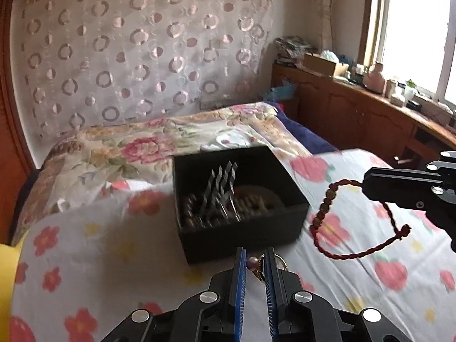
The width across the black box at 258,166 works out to 0.14 metres.
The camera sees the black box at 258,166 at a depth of 0.30 metres.
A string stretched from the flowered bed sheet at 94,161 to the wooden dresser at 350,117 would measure 1.57 metres.
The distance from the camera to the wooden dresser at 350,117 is 1.39 metres.
